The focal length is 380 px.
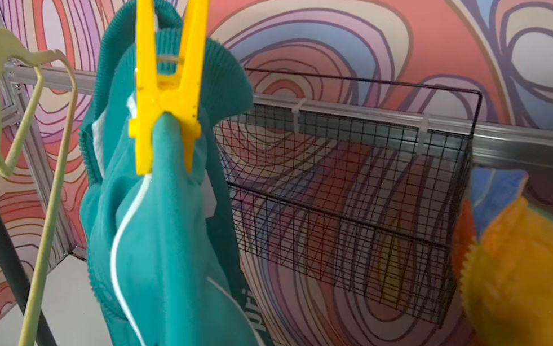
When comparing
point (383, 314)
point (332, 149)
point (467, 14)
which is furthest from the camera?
point (383, 314)

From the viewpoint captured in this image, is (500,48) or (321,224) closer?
(500,48)

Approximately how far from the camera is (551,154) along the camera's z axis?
42.1 cm

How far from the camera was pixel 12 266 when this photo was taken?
39.7 centimetres

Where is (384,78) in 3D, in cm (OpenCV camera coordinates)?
(11.5, -10.1, 46.3)

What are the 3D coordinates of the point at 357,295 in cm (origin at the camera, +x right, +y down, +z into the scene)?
(11.6, 17.6, 65.1)

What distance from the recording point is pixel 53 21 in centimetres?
59.2

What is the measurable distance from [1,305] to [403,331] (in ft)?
2.682

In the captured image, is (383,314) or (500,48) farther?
(383,314)

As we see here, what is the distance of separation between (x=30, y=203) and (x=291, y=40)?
0.706 m

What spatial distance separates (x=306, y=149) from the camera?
1.802ft

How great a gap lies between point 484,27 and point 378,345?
0.470 meters

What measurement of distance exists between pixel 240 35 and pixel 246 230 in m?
0.316

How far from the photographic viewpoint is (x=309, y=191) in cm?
58.5

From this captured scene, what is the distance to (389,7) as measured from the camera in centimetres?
42.7

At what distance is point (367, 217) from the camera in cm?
57.0

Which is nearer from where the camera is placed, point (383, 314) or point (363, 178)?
point (363, 178)

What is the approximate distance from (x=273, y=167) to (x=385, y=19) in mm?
244

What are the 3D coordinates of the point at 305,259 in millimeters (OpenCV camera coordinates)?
(39, 129, 652)

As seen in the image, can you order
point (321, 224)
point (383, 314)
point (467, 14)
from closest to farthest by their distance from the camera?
point (467, 14)
point (321, 224)
point (383, 314)

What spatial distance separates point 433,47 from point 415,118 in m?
0.070

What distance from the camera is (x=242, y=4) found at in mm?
476

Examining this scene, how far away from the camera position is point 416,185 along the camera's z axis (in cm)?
51.3
